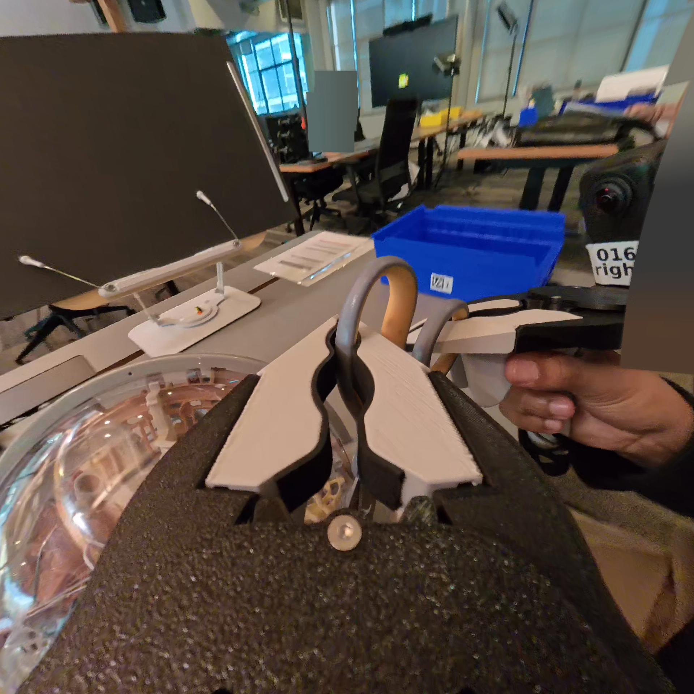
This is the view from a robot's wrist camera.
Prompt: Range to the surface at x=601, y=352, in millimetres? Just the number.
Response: 180

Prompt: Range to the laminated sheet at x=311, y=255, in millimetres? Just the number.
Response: 783

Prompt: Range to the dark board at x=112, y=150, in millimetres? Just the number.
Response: 402

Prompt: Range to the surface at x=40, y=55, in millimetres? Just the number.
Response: 358

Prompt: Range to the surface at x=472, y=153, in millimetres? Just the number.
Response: 1498

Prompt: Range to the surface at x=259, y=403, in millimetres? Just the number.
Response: 84

